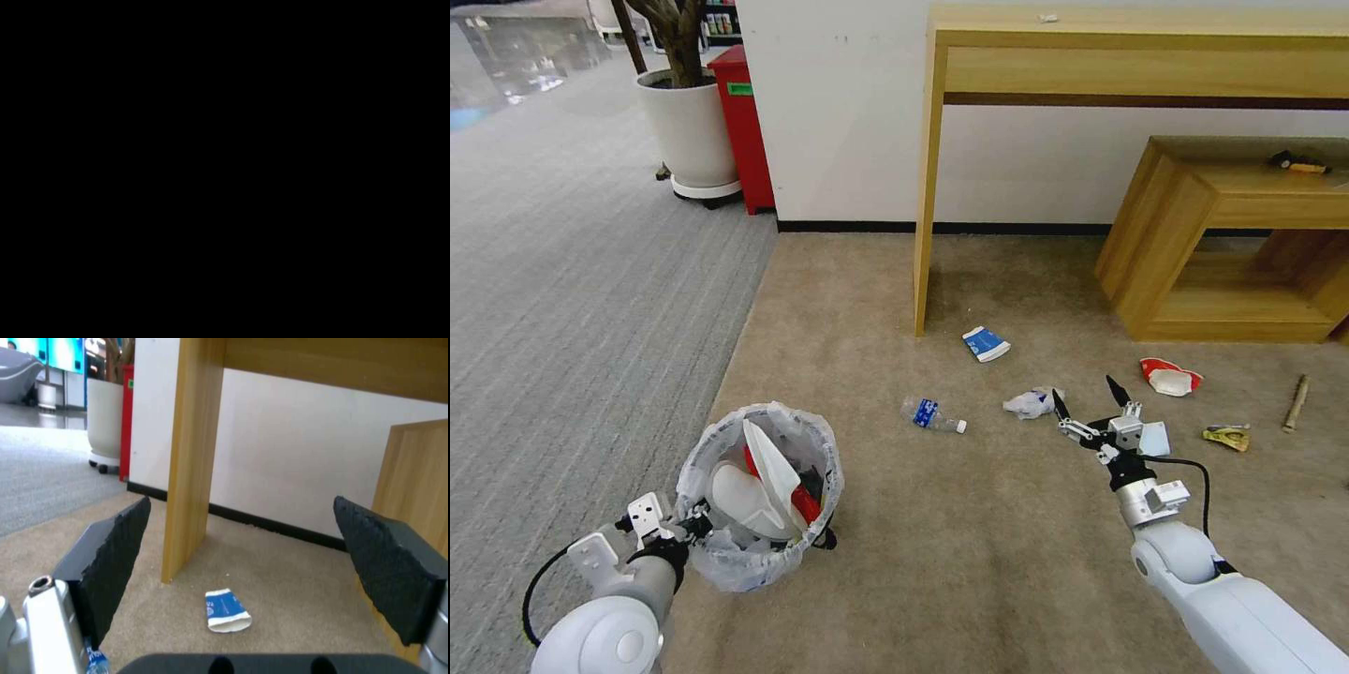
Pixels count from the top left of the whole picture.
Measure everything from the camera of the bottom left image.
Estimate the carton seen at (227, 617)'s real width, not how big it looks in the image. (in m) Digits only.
0.106
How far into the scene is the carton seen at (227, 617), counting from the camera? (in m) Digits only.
0.584
